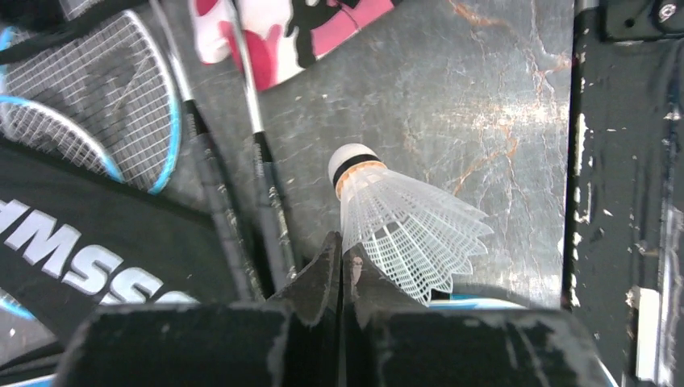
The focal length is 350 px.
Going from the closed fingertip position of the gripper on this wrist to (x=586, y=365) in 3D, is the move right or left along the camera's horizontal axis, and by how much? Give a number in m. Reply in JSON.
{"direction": "right", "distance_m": 0.023}

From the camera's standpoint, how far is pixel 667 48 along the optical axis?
24.8cm

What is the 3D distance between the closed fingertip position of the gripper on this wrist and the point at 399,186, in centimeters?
3.4

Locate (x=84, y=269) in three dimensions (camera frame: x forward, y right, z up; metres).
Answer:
(0.311, -0.237, -0.068)

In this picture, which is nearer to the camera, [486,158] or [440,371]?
[440,371]

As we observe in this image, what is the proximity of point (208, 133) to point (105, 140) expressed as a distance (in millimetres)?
126

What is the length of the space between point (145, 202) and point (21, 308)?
0.590 ft

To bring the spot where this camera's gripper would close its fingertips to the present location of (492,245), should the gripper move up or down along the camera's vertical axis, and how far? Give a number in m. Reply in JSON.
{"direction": "down", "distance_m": 0.023}

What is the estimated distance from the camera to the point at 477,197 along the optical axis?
0.281 m

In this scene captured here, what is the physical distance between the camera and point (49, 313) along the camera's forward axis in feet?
1.065

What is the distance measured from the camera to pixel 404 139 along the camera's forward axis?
290mm

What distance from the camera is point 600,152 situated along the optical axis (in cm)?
26.2

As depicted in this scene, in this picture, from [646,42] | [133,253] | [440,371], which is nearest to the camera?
[440,371]

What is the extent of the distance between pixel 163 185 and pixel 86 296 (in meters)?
0.121

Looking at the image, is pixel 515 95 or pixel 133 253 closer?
pixel 515 95

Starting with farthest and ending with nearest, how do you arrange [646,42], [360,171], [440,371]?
1. [646,42]
2. [360,171]
3. [440,371]

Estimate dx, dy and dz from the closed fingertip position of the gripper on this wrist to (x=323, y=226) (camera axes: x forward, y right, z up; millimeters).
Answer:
(158, -19, -9)

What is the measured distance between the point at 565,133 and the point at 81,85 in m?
0.441

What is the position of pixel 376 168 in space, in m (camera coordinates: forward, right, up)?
(0.161, 0.013, 0.012)

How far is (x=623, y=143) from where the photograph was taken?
258mm

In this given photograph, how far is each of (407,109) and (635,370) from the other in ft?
0.882

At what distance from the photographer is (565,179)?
10.55 inches

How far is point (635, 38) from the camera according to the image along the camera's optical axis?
0.248 meters

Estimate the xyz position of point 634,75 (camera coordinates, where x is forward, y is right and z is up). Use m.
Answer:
(0.254, 0.211, 0.088)

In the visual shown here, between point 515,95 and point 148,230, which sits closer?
point 515,95

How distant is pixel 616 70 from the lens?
256mm

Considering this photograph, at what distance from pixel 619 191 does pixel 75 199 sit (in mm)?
456
